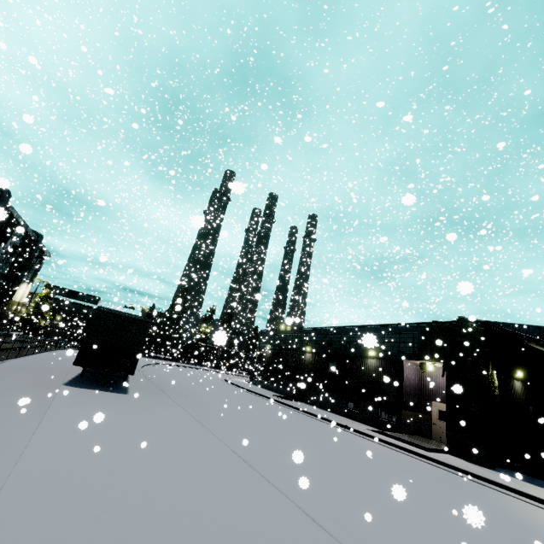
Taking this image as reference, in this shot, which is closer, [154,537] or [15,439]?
[154,537]

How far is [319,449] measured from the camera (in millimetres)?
11829

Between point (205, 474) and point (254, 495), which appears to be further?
point (205, 474)

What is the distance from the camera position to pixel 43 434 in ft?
21.3

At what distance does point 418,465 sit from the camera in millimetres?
12730

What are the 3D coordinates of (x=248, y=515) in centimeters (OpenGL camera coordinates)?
(-42, -437, -489)

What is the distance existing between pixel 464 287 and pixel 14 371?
2104 cm

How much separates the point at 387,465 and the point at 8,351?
2456cm

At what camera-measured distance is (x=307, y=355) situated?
30.6 m

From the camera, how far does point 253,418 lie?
51.7ft

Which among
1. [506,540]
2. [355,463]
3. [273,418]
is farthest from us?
[273,418]

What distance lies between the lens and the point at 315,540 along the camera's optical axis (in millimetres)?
4578

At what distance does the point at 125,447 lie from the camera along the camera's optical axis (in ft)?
22.3

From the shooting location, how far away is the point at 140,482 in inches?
207

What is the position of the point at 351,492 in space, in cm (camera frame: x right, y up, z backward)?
(227, -630, -778)

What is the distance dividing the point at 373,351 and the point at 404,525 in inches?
685

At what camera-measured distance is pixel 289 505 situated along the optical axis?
5.57 m

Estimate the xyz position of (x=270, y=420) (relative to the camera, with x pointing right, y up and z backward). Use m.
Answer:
(-0.09, -8.79, -16.08)

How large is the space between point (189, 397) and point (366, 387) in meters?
14.1

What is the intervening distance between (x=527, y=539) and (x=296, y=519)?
6.99 m

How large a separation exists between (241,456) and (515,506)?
10202 millimetres

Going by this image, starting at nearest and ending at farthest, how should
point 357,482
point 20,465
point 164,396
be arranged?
point 20,465, point 357,482, point 164,396
